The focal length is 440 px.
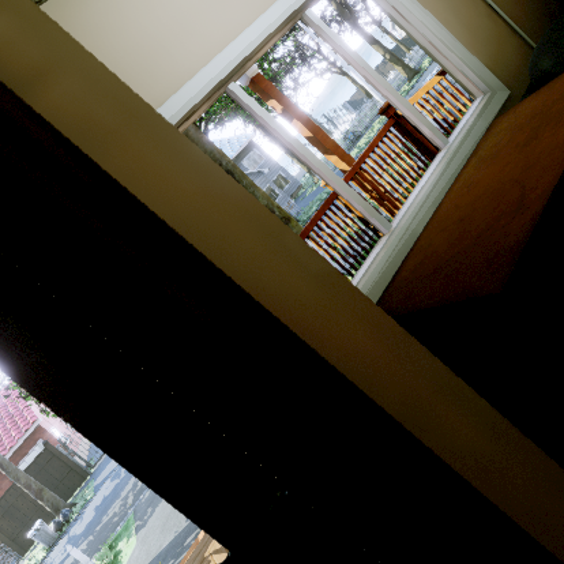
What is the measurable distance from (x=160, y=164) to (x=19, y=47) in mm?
299

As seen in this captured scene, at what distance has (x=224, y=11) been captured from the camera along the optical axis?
2.26 m

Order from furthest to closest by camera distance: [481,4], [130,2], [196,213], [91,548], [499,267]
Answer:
[91,548]
[481,4]
[130,2]
[499,267]
[196,213]

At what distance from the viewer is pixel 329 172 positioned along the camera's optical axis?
2.34 meters

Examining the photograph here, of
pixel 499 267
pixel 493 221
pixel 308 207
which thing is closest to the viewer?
pixel 499 267

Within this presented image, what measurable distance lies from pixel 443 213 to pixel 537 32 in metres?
2.11

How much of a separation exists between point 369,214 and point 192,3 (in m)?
1.43

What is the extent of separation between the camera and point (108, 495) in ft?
44.5

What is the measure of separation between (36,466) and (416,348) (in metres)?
22.6

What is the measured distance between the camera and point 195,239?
735mm

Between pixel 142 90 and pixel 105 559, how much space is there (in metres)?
9.64

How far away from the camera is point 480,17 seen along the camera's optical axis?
3.01 meters

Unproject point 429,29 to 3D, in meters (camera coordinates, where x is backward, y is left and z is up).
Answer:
(-2.81, -0.91, 1.57)

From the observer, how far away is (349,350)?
0.80 metres

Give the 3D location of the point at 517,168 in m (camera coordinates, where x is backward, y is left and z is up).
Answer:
(-1.76, -0.89, 0.44)

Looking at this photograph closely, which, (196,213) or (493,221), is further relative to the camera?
(493,221)

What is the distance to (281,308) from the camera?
769 mm

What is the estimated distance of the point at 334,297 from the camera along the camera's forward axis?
2.67 ft

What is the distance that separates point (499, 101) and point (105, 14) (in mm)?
2372

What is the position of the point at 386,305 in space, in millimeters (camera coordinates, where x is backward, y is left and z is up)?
(-1814, -413, -96)

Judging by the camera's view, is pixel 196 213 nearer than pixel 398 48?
Yes

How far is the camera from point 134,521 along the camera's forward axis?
29.9 ft

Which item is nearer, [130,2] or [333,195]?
[130,2]
